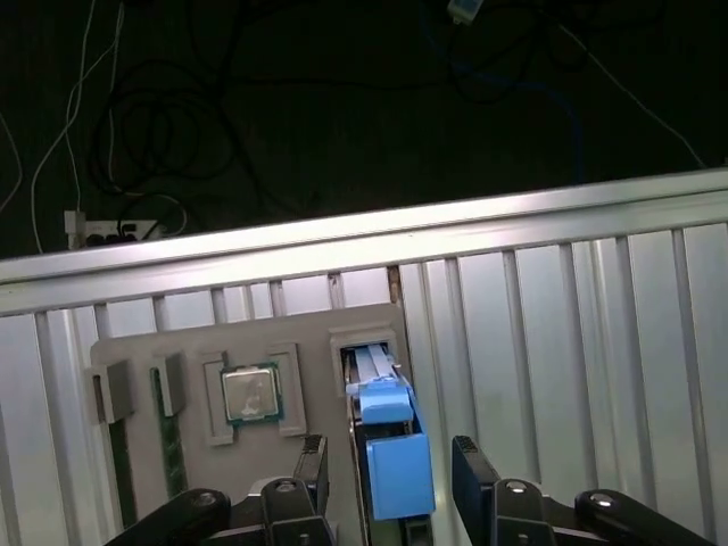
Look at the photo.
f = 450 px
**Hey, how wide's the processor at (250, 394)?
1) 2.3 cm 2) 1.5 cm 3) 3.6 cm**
3) 3.6 cm

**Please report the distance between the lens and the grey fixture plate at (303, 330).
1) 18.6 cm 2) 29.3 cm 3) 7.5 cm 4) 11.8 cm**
2) 29.3 cm

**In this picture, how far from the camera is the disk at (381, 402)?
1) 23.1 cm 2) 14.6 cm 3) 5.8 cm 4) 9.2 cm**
2) 14.6 cm

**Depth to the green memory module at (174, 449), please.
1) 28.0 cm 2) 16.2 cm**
1) 28.0 cm

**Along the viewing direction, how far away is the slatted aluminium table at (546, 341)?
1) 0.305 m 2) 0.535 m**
1) 0.305 m

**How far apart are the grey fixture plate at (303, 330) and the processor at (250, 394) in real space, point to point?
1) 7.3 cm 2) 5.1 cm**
2) 5.1 cm

